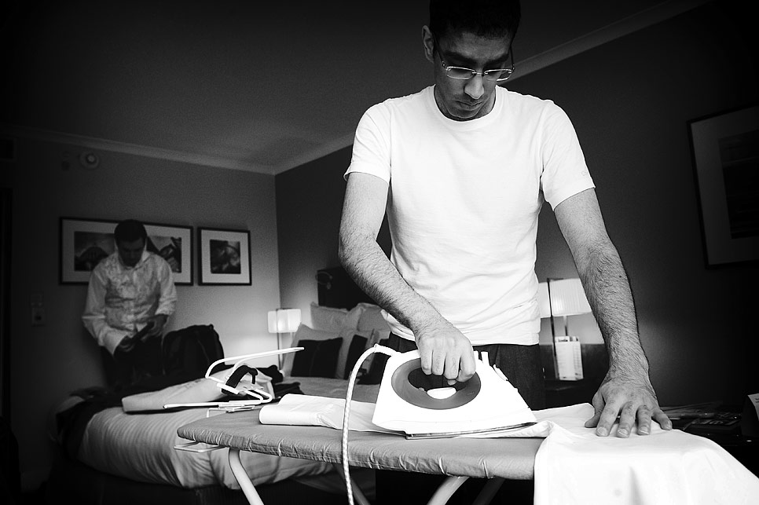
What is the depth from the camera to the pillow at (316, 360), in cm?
430.9
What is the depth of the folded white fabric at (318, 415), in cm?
100.9
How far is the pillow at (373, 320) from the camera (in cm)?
435.2
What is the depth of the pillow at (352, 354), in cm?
415.2
